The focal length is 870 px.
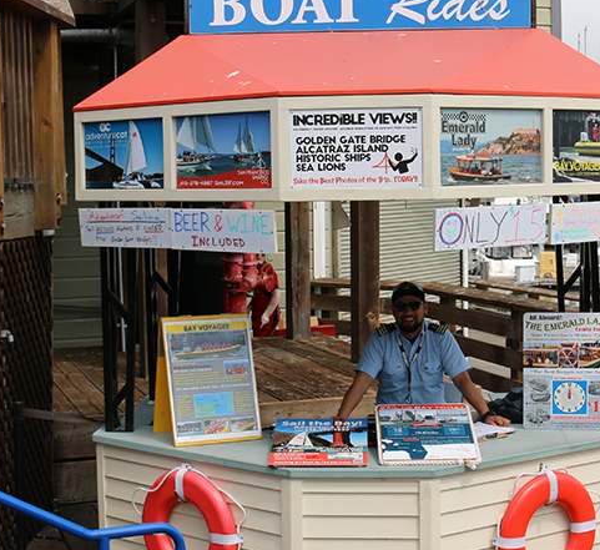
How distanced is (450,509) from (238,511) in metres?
1.07

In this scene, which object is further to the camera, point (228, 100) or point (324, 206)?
point (324, 206)

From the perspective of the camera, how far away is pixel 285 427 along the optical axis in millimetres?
4659

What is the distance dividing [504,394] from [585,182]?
1895mm

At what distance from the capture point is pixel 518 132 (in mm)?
4298

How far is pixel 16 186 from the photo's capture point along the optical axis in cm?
538

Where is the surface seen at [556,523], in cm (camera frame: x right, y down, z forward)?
(135, 131, 462)

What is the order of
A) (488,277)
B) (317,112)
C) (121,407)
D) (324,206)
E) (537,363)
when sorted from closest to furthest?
(317,112) → (537,363) → (121,407) → (324,206) → (488,277)

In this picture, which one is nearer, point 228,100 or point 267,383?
point 228,100

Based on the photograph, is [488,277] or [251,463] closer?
[251,463]

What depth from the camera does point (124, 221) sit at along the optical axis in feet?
15.3

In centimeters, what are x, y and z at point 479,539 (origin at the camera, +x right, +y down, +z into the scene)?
(90, 133, 441)

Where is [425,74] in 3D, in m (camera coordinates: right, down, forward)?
(0.61, -0.98, 4.26)

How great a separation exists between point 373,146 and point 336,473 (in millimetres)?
1585

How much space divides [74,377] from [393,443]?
4146 millimetres

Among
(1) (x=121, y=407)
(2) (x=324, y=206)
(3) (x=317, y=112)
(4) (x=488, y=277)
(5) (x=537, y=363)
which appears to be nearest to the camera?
(3) (x=317, y=112)

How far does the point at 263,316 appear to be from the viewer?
8.49 meters

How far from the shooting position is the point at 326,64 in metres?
4.45

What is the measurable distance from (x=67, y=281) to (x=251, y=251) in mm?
5731

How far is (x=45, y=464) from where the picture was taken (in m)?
6.05

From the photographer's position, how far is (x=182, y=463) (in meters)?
4.60

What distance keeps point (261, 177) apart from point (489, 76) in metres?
1.24

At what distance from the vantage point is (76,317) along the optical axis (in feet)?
31.2
